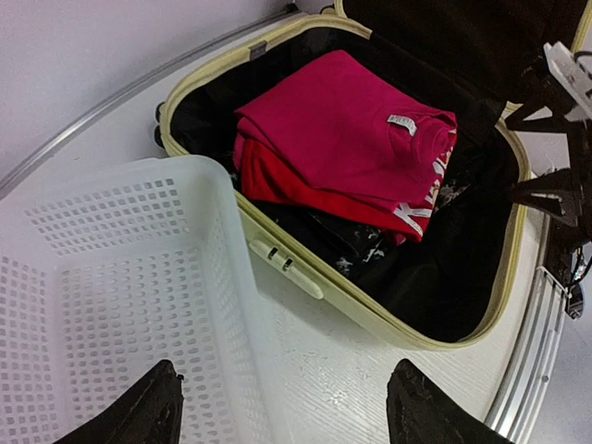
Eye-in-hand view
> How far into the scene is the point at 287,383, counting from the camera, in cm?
29.8 cm
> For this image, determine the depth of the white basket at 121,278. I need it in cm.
31.5 cm
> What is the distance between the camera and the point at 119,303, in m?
0.302 m
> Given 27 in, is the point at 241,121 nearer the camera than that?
yes
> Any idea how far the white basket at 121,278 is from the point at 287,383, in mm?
212 mm
